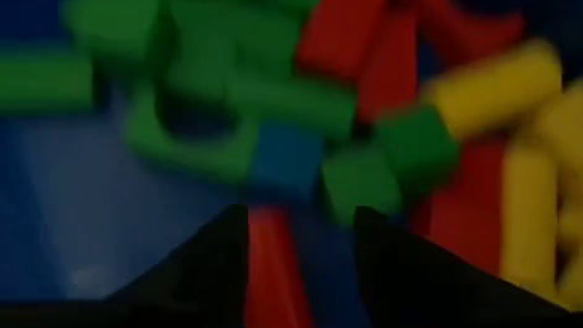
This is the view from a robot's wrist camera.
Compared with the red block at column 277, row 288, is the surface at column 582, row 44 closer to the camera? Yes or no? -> no
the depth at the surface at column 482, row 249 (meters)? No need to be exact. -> 0.17 meters
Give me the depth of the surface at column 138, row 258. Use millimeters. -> 190 millimeters
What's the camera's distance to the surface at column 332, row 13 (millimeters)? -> 194 millimeters
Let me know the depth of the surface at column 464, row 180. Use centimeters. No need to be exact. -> 18 centimeters
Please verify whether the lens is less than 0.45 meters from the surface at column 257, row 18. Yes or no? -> yes
